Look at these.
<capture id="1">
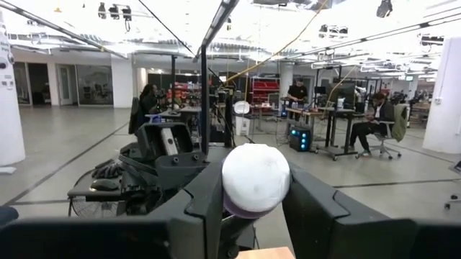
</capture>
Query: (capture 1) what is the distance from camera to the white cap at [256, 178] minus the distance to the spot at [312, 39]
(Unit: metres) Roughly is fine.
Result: -5.2
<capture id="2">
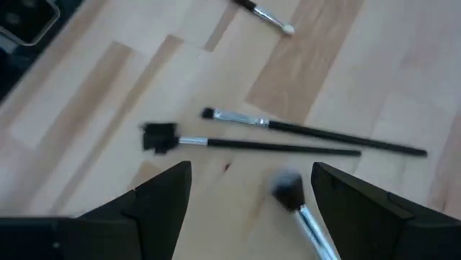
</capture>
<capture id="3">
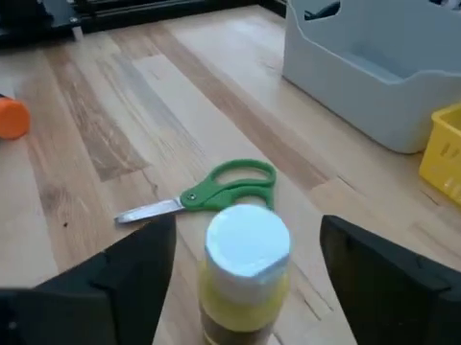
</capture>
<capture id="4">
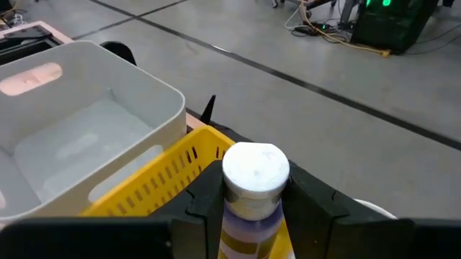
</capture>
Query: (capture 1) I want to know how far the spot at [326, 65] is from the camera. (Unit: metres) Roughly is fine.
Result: 5.6
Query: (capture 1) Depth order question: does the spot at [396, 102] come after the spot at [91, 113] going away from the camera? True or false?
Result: False
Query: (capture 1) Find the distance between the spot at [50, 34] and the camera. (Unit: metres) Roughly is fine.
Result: 5.4
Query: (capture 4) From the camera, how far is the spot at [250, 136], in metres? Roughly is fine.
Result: 1.5
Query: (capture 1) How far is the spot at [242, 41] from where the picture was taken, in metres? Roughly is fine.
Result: 5.2
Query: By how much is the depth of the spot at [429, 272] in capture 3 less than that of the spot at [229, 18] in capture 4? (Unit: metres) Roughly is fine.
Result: 2.7
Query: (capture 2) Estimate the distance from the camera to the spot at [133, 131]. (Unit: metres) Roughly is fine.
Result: 0.2
